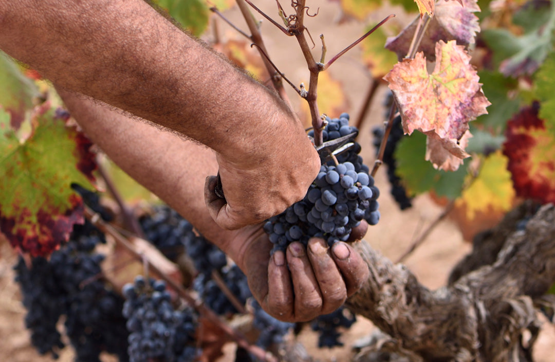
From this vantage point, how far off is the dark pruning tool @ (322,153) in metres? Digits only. 0.661
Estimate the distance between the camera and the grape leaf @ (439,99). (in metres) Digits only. 0.646
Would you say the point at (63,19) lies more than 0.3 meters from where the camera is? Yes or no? Yes
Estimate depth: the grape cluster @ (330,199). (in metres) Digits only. 0.638
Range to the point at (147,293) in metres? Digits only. 0.943
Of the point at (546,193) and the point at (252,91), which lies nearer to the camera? point at (252,91)
